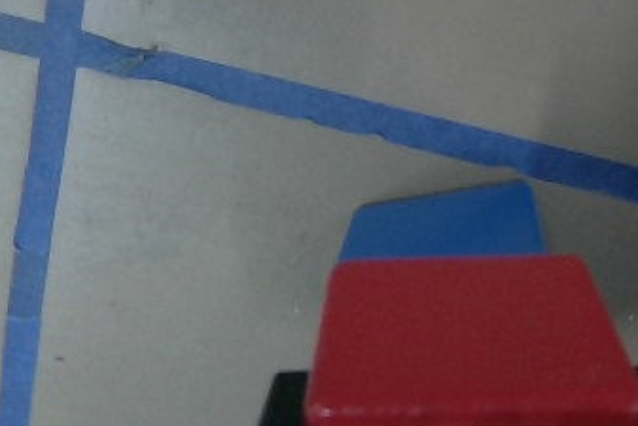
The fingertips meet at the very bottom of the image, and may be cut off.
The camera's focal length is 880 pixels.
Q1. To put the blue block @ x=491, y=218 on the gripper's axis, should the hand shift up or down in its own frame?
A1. up

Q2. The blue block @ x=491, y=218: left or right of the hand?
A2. right

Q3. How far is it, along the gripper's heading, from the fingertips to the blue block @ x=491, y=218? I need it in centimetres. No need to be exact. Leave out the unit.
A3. 6

